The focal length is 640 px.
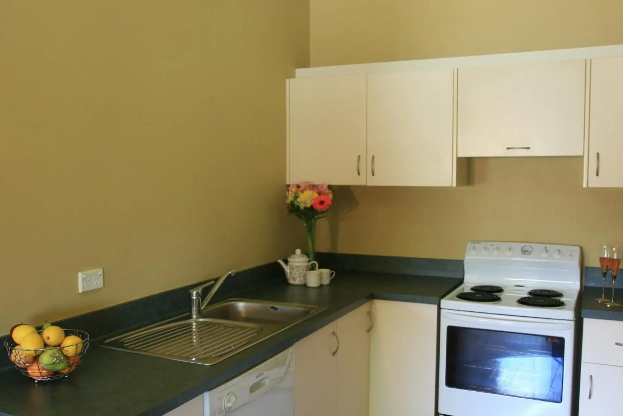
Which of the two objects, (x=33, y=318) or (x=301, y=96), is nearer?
(x=33, y=318)

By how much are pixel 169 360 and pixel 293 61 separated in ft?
7.07

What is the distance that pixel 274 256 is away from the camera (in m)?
3.49

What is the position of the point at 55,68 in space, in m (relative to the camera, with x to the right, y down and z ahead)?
(-0.81, -0.44, 2.01)

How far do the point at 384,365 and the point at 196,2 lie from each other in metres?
1.92

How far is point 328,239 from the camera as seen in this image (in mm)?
3899

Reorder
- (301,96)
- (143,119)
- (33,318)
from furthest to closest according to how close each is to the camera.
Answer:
1. (301,96)
2. (143,119)
3. (33,318)

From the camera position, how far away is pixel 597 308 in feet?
9.32

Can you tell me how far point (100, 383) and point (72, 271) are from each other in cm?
48

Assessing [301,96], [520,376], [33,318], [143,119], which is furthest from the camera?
[301,96]

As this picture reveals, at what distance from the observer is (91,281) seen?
216 centimetres

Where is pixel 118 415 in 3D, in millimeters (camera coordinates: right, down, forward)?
(-470, 504, 1521)

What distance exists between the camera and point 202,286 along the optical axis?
2.63 meters

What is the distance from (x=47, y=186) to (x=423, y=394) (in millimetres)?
2042

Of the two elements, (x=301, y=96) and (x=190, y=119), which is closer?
(x=190, y=119)

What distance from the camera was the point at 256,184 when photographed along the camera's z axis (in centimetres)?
328

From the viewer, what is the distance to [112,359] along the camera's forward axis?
6.55 ft

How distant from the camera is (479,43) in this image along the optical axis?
3499 millimetres

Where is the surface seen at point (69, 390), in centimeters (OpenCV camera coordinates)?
(-66, 50, 170)

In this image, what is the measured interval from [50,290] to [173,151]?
814 millimetres

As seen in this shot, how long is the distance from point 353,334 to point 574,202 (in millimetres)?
1355

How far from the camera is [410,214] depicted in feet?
12.1
